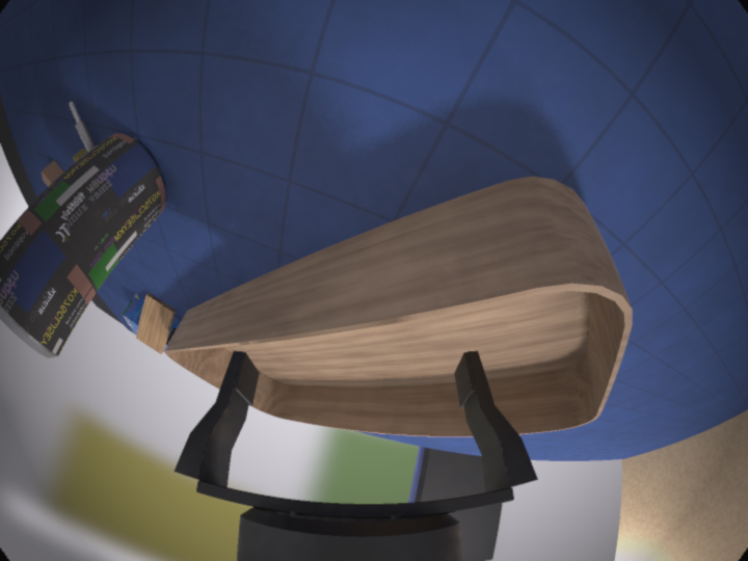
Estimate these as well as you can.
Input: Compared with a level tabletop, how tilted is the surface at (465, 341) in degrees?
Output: Roughly 0°
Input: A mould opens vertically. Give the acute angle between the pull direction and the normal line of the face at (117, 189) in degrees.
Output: Roughly 90°
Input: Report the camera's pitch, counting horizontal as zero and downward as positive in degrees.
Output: Roughly 39°
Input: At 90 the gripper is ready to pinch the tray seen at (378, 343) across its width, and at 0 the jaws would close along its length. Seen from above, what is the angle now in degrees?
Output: Roughly 34°
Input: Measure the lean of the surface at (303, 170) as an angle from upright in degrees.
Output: Roughly 90°
